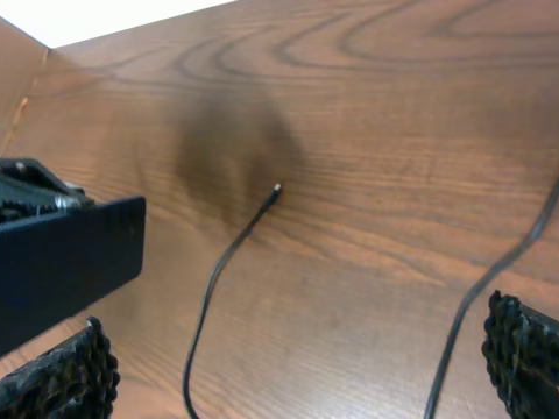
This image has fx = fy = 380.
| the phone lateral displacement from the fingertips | left 6 in |
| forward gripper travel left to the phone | 5 in |
